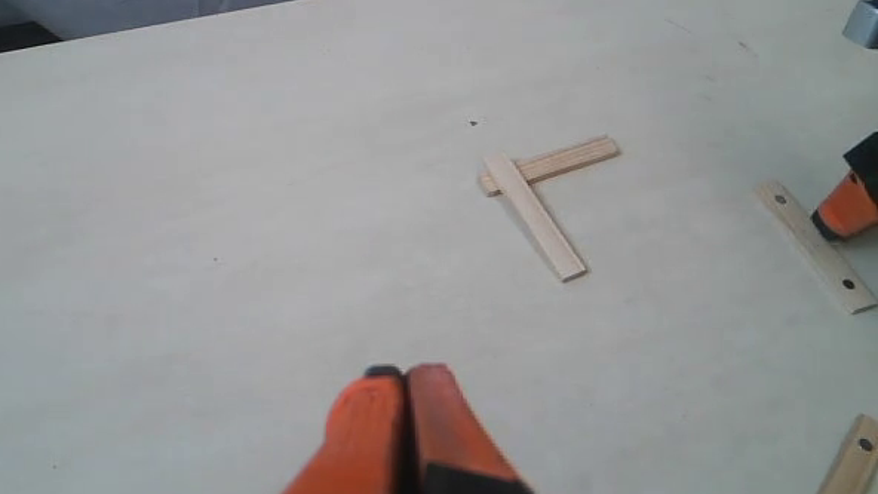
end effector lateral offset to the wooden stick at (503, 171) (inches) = right: 2.9
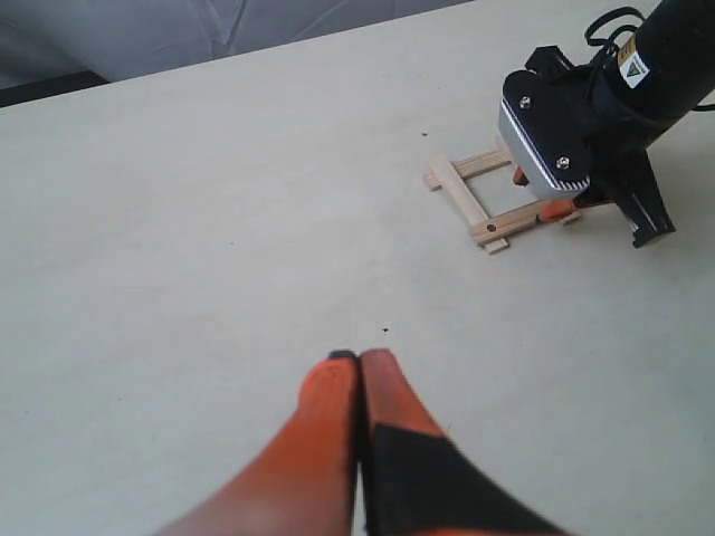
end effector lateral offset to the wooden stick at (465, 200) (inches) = right: 3.9
